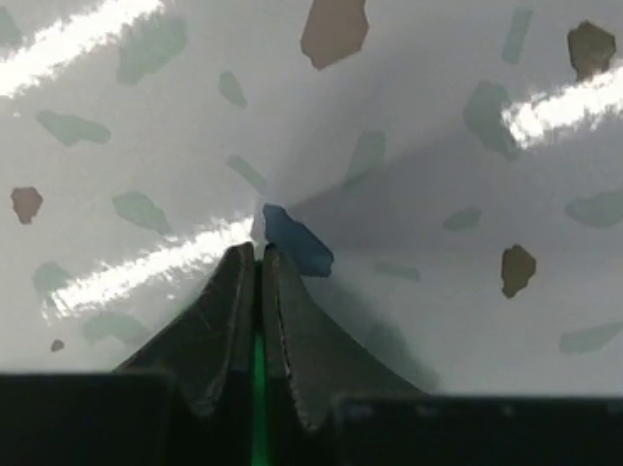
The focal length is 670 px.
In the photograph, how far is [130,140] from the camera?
153 millimetres

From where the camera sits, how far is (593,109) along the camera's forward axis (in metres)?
0.13

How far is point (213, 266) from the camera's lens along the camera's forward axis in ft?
0.54

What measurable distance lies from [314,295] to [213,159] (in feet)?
0.13

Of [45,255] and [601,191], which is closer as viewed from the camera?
[601,191]

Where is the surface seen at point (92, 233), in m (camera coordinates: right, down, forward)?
(-0.055, 0.000, 0.166)

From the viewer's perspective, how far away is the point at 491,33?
5.09 inches

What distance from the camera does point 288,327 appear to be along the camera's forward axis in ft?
0.31

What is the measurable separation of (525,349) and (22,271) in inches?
5.03

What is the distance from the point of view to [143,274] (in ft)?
0.55

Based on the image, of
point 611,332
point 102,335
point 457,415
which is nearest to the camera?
point 457,415

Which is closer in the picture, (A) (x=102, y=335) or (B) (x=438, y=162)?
(B) (x=438, y=162)

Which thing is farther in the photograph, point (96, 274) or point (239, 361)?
point (96, 274)

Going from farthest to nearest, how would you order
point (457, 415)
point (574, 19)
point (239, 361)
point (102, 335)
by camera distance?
1. point (102, 335)
2. point (574, 19)
3. point (239, 361)
4. point (457, 415)

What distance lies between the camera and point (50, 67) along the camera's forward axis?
0.485 ft

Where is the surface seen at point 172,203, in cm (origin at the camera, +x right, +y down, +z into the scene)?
(-3.3, -0.7, 15.8)

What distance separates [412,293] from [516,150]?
0.133ft

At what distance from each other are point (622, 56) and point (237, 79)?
76 mm

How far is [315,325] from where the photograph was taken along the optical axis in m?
0.10

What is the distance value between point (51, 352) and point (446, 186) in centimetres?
11.8

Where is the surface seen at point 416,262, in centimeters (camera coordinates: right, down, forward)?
(2.3, 0.6, 15.4)

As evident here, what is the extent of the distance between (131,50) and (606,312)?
119mm

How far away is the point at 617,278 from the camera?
0.485 feet
